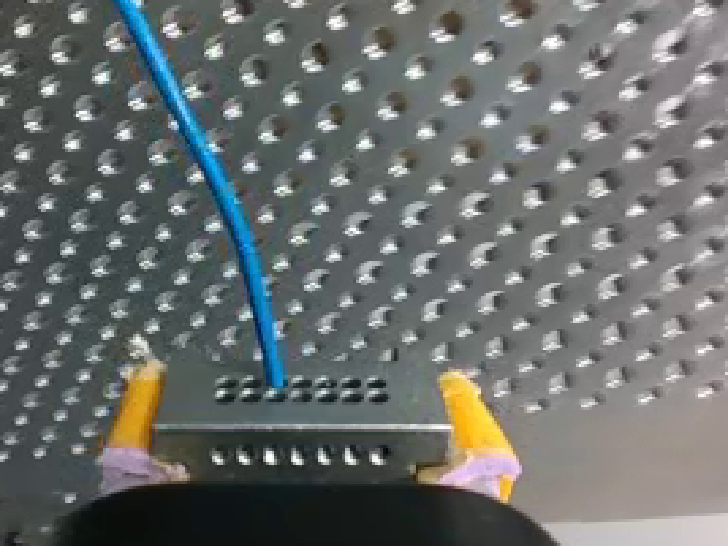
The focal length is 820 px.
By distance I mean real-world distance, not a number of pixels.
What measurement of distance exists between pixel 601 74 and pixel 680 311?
0.092 metres

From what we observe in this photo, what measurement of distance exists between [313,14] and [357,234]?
0.253 feet

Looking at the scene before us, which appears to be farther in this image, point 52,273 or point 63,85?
point 52,273

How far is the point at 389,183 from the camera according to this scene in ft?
0.902

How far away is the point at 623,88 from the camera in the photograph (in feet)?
0.829

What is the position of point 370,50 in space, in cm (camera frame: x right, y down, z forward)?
(0.2, -6.8, 25.2)

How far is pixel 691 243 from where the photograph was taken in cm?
27.9

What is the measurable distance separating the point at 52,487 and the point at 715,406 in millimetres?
287

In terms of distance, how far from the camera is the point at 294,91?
0.263 metres

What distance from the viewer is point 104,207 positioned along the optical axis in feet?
0.948

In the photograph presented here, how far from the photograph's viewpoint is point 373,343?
0.313 meters

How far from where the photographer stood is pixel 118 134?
0.274 meters

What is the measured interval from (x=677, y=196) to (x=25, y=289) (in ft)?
0.780

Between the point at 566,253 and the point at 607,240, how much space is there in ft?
0.045

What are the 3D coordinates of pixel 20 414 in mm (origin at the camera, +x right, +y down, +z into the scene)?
(-153, 63, 352)

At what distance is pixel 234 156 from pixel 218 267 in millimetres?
47

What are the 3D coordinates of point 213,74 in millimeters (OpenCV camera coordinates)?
(-48, -63, 258)

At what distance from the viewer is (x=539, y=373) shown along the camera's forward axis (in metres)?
0.313

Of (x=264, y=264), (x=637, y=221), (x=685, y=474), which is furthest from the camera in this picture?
(x=685, y=474)

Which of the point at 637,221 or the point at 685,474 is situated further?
the point at 685,474

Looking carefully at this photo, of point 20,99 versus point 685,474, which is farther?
point 685,474

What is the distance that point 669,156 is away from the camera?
0.263 meters

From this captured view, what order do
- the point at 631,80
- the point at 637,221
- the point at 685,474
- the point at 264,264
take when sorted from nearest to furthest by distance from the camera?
the point at 631,80 → the point at 637,221 → the point at 264,264 → the point at 685,474
